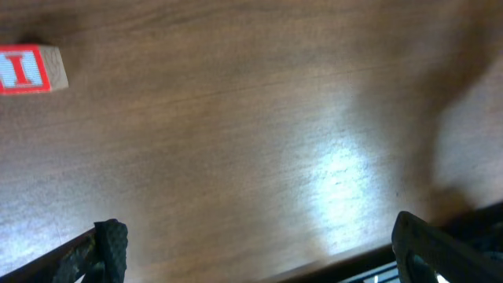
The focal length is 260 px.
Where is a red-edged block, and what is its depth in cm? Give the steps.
Pixel: (32, 69)
Edges: (34, 45), (34, 92)
Apparent span = 92 - 45 = 47 px
Actual span ≈ 3.0 cm
Distance = focal length × actual span / apparent span = 260 × 3.0 / 47 = 16.6 cm
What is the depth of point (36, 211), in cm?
22.2
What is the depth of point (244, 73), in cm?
23.2
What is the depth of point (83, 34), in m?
0.19
